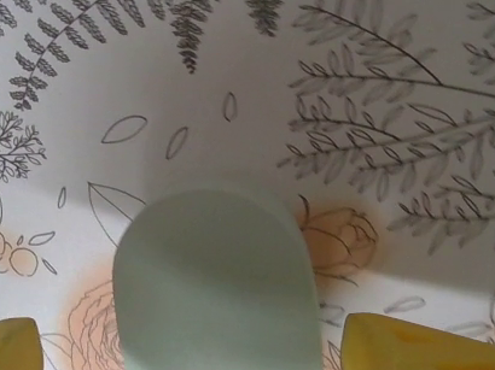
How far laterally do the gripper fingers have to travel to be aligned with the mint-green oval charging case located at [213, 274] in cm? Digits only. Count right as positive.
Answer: 0.4
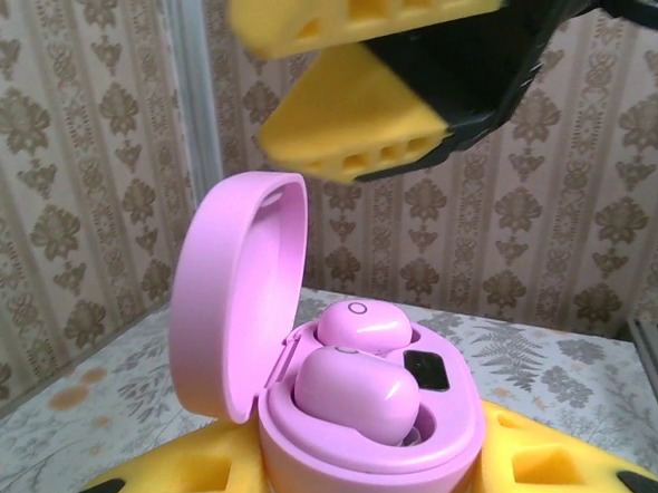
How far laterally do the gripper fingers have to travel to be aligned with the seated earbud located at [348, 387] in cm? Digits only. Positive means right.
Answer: -0.4
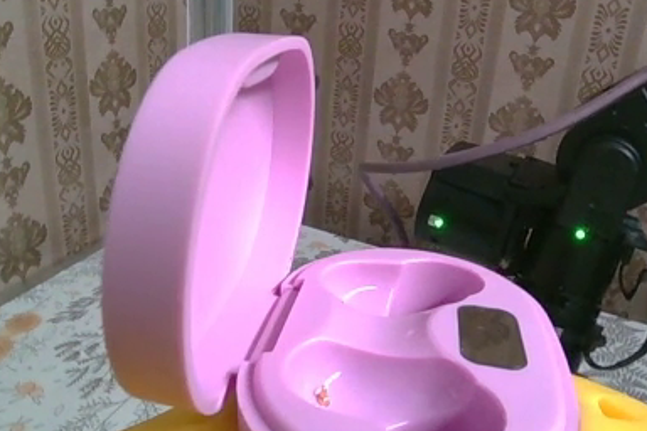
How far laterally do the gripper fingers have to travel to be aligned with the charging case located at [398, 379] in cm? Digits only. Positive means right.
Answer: -0.1
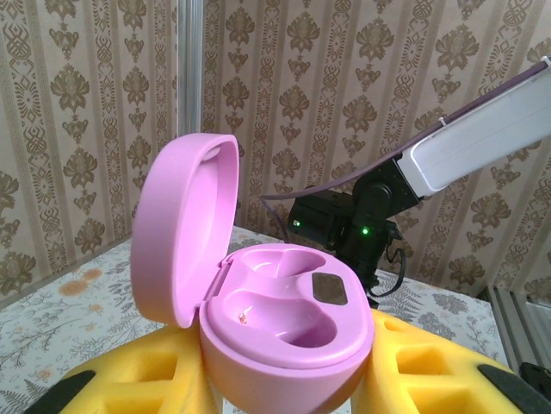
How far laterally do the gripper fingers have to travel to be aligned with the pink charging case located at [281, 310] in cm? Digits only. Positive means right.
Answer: -0.1
